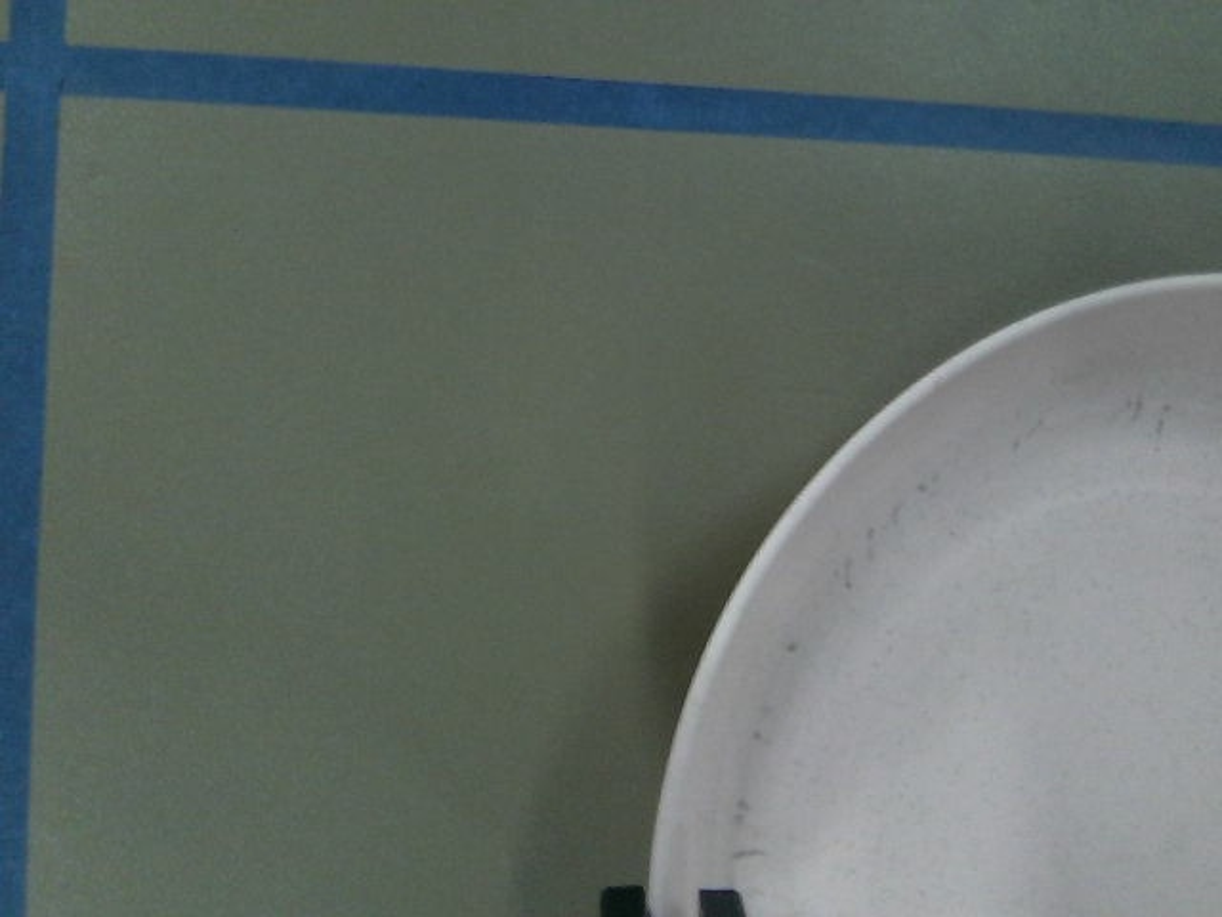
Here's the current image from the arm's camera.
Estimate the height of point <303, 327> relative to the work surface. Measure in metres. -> 0.000m
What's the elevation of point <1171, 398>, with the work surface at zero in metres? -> 0.018m
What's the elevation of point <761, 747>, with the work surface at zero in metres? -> 0.015m
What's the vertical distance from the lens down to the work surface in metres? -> 0.181m
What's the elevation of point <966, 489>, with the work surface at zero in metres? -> 0.015m
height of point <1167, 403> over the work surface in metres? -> 0.017m
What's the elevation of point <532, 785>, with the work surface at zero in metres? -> 0.000m
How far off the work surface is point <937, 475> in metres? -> 0.018m
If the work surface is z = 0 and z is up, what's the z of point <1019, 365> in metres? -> 0.024m
